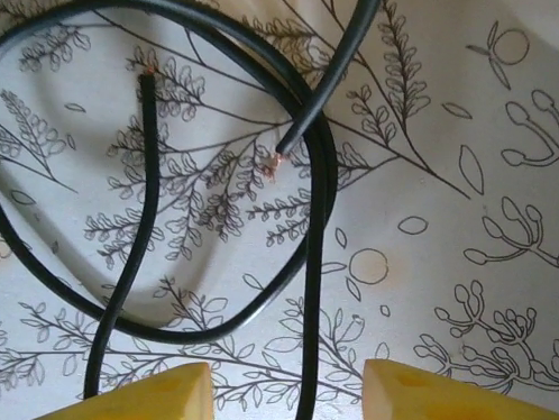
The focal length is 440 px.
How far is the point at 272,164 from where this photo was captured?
0.10 metres

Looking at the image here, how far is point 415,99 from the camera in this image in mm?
93

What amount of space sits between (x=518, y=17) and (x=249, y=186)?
0.07 meters

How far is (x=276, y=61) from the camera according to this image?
0.09 meters

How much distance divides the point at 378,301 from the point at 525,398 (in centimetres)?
4.3

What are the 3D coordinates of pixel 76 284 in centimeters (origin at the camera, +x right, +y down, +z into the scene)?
(-5.2, 1.9, 11.2)

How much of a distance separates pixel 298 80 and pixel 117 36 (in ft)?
0.14

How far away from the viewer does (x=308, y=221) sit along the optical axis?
10.1cm

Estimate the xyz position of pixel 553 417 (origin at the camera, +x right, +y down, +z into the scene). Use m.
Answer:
(0.042, 0.031, 0.065)

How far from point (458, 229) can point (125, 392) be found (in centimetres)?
7.6

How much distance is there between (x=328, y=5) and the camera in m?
0.09

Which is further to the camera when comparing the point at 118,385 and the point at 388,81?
the point at 118,385

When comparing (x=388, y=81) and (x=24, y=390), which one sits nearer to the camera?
(x=388, y=81)

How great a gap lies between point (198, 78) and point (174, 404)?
2.61 inches

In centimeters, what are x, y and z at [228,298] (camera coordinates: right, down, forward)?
(-1.3, 2.2, 10.8)

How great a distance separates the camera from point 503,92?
0.09m

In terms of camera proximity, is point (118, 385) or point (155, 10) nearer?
point (155, 10)

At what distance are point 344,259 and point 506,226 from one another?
3.7 centimetres

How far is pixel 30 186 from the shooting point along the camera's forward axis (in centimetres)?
10.8

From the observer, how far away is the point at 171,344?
0.11 meters

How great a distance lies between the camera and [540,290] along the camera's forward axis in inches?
3.86
